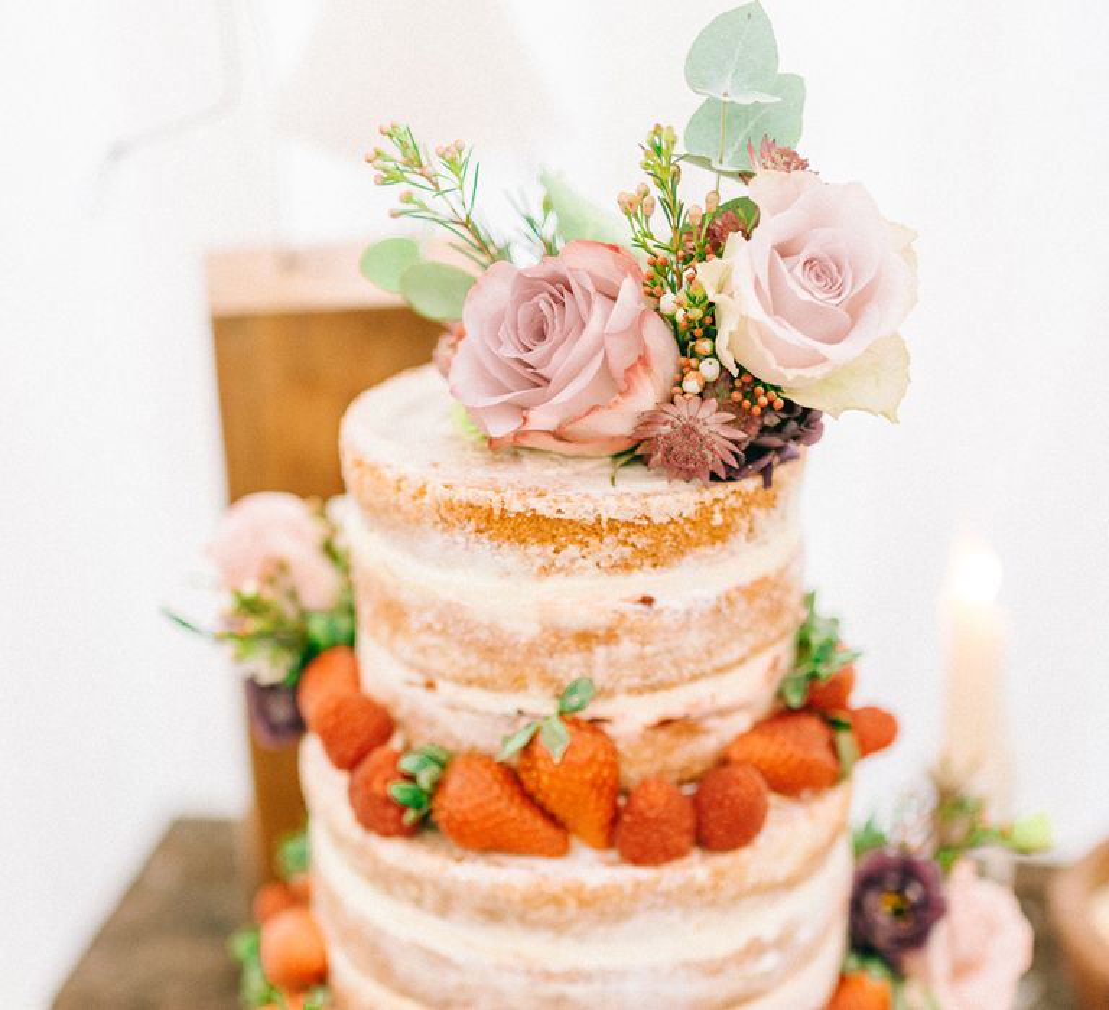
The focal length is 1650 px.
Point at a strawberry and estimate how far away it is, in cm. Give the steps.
Pixel: (571, 768)
Edge pixels: (563, 691), (597, 847)
Span in pixels = sqrt((597 - 563)^2 + (847 - 691)^2) = 160 px
True span: about 4.8 cm
Depth = focal length * true span / span in pixels = 1650 * 4.8 / 160 = 49.5 cm
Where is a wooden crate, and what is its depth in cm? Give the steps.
Pixel: (295, 410)
Edge pixels: (264, 873), (308, 250)
Span in pixels = sqrt((308 - 264)^2 + (873 - 250)^2) = 625 px
True span: about 26.6 cm
Depth = focal length * true span / span in pixels = 1650 * 26.6 / 625 = 70.2 cm
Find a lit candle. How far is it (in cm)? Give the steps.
Pixel: (975, 677)
Edge pixels: (969, 538), (992, 815)
Span in pixels = sqrt((992 - 969)^2 + (815 - 538)^2) = 278 px
True span: about 11.4 cm
Depth = focal length * true span / span in pixels = 1650 * 11.4 / 278 = 67.7 cm
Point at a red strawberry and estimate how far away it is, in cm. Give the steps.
Pixel: (493, 810)
Edge pixels: (439, 779), (565, 853)
Span in pixels = sqrt((565 - 439)^2 + (853 - 779)^2) = 146 px
True span: about 4.4 cm
Depth = focal length * true span / span in pixels = 1650 * 4.4 / 146 = 49.7 cm
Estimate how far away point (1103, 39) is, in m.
0.636
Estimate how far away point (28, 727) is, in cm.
71.3
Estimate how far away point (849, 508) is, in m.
0.774
